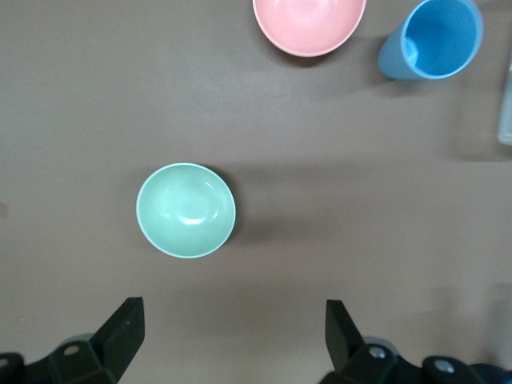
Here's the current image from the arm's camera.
Determine whether the green bowl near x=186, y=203 is positioned to the right of the gripper in the frame. Return JSON.
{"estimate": false}

How far forward until the jaws are level with the green bowl, in meters? No need to be exact. Return JSON.
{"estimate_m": 0.31}

Give the vertical distance between the gripper's pointing direction and the green bowl in the hand-mounted camera view. Use meters. No need to be exact. Return JSON. Count down as positive.
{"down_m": -0.01}

